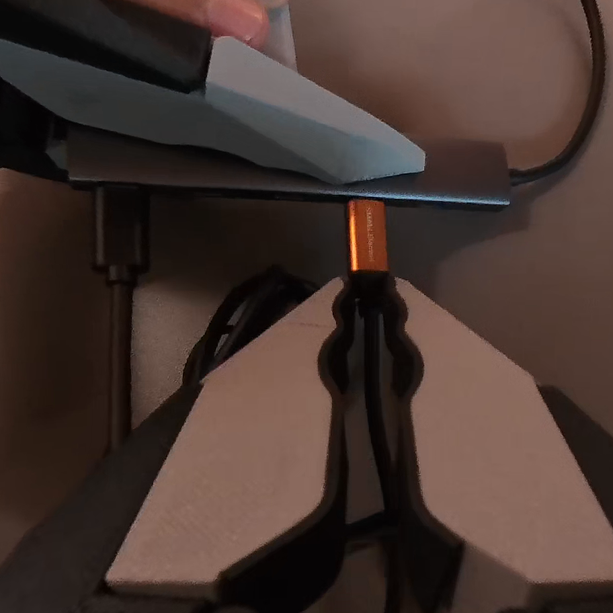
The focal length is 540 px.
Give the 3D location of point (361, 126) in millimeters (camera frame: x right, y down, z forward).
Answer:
(15, -46, 140)

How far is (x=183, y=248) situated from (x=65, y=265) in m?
0.040

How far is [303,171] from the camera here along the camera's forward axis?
14.5cm

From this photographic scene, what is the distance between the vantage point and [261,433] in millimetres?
85

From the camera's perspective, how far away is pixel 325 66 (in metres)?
0.200

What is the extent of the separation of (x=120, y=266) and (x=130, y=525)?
8.3cm

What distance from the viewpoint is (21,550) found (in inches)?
2.80

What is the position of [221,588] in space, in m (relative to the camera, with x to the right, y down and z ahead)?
(-0.010, 0.033, 0.063)

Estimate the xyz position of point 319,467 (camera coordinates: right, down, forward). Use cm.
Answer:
(0.2, 2.4, 7.8)

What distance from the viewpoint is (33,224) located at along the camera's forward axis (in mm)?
201

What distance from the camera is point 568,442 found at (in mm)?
78

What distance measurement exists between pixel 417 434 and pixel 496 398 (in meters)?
0.017

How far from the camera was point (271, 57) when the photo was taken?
138 mm

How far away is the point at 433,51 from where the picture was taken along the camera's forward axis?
0.195 m

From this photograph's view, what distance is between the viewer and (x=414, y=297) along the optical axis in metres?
0.120
